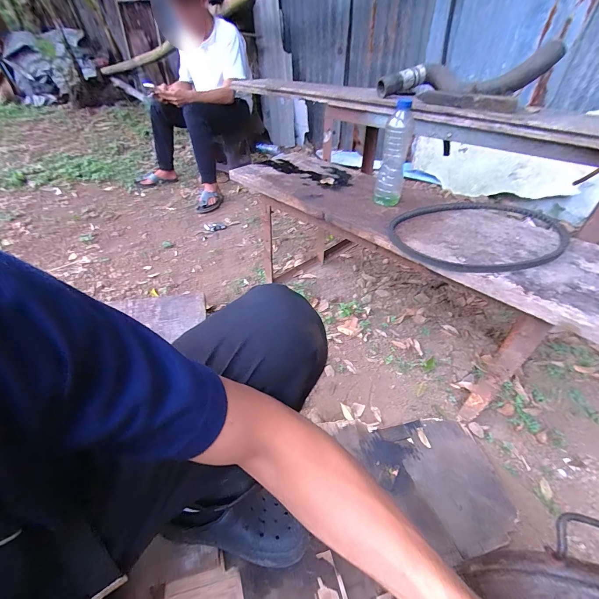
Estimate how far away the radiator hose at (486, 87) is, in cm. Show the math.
Edge pixels: (376, 90), (564, 55)
True size ~ 47.2 cm
Apparent size = sqrt((564 - 376)**2 + (90 - 55)**2) = 191 px
Focal length ~ 300 px
Depth = focal length * true size / apparent size = 300 * 47.2 / 191 = 74.1 cm
